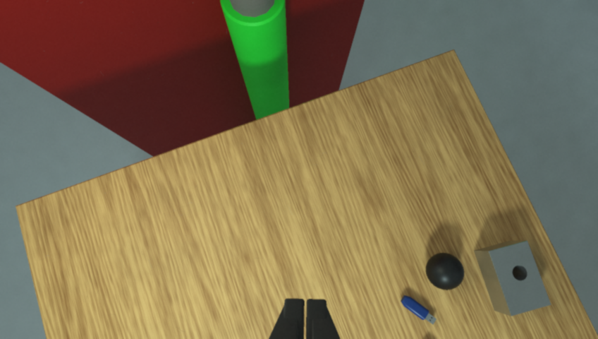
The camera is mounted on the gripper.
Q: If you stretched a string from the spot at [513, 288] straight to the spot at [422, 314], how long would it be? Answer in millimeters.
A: About 107 millimetres
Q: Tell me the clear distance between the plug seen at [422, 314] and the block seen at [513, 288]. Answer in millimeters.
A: About 74 millimetres
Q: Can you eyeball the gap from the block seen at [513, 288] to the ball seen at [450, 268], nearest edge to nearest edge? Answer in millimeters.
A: About 30 millimetres
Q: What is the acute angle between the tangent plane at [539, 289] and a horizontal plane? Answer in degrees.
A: About 0°
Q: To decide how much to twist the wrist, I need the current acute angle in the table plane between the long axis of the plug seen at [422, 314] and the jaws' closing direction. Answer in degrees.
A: About 35°
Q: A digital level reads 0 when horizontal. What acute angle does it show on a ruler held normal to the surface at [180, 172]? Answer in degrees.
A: About 90°
